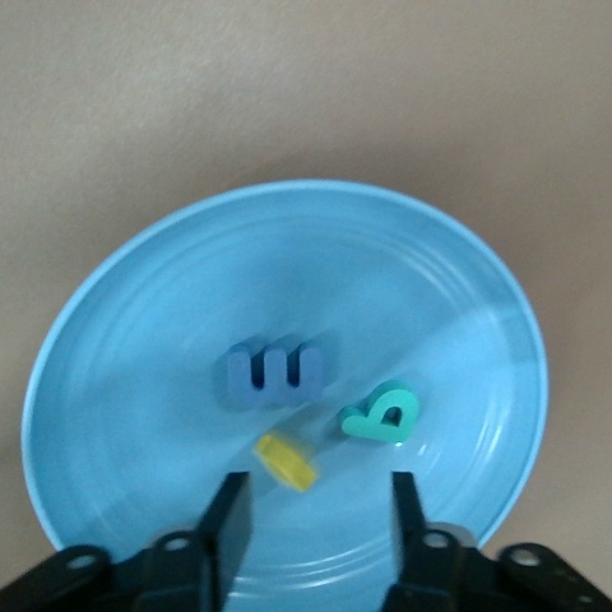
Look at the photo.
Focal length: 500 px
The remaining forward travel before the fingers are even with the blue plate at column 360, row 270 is 3.3 cm.
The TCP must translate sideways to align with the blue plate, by 1.4 cm to the right.
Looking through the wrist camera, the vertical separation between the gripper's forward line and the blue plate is 7.5 cm up.
